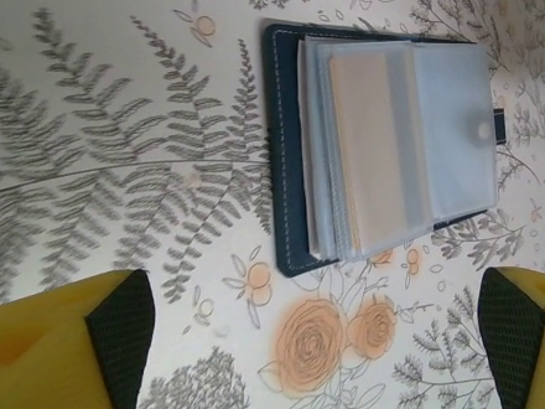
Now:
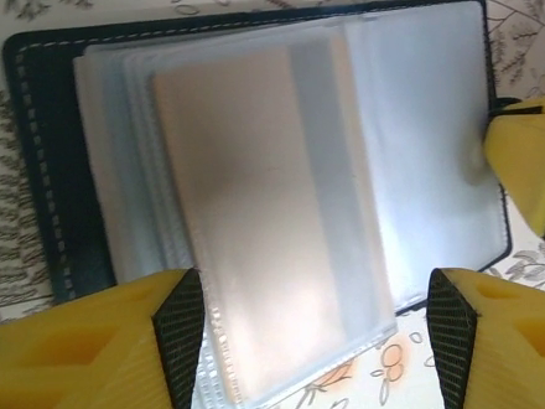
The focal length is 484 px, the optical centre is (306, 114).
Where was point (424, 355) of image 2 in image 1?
[430, 263]
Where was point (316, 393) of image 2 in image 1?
[372, 267]
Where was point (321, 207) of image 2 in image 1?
[389, 138]
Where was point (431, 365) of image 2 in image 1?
[434, 271]
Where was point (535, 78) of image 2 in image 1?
[495, 97]
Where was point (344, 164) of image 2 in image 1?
[401, 116]
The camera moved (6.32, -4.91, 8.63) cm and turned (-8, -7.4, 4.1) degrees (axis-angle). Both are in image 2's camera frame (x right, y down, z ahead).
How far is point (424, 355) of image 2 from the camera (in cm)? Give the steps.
In image 1: (430, 263)
Lens distortion: small
Corrected for the turn = (430, 263) rotated by (8, 7.4, -4.1) degrees = (502, 185)
Shift in y = 185 - 355 = -170 px
Pixels from centre = 185 - 114 = 71 px
Depth = (focal length * move down - pixels from centre * move ahead) / shift = (484 * (-4.91) - 71 * 8.63) / (-170) = (-2376.44 - 612.73) / (-170) = -2989.17 / (-170) = 17.6 cm
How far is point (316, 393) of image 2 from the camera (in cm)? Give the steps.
In image 1: (372, 267)
Lens distortion: small
Corrected for the turn = (372, 267) rotated by (8, 7.4, -4.1) degrees = (442, 191)
Shift in y = 191 - 393 = -202 px
Pixels from centre = 191 - 114 = 77 px
Depth = (focal length * move down - pixels from centre * move ahead) / shift = (484 * (-4.91) - 77 * 8.63) / (-202) = (-2376.44 - 664.51) / (-202) = -3040.95 / (-202) = 15.1 cm
